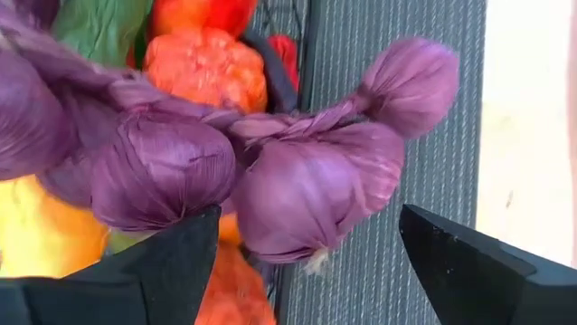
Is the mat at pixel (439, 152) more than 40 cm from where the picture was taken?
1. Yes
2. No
2
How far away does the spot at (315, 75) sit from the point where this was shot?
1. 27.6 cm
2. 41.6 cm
1
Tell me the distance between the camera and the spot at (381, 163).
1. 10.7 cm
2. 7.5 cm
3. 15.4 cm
1
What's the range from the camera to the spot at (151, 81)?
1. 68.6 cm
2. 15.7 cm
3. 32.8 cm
2
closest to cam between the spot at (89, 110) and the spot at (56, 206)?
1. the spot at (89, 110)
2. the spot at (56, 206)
1
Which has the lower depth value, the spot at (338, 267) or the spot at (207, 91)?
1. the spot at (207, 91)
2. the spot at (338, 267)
1
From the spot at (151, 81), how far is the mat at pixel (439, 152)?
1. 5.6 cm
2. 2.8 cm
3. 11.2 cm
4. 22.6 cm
4
